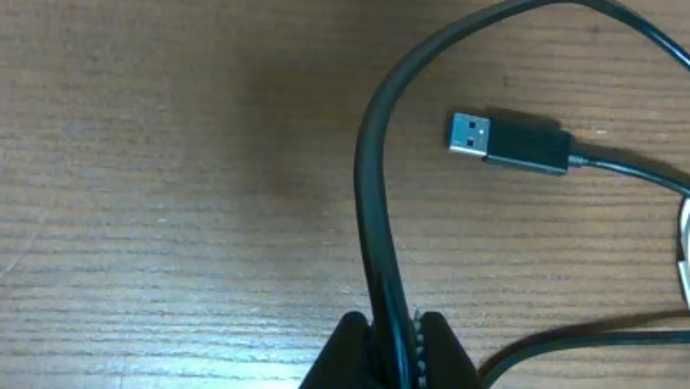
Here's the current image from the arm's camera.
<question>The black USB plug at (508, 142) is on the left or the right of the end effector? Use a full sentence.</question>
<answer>With the gripper as reference, the black USB plug at (508, 142) sits to the right.</answer>
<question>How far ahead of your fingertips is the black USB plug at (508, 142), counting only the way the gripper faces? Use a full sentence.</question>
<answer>Depth-wise, along the approach, the black USB plug at (508, 142) lies in front of the fingers by 3.8 in.</answer>
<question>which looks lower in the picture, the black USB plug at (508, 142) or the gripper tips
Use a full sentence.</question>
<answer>The gripper tips are lower in the picture.</answer>
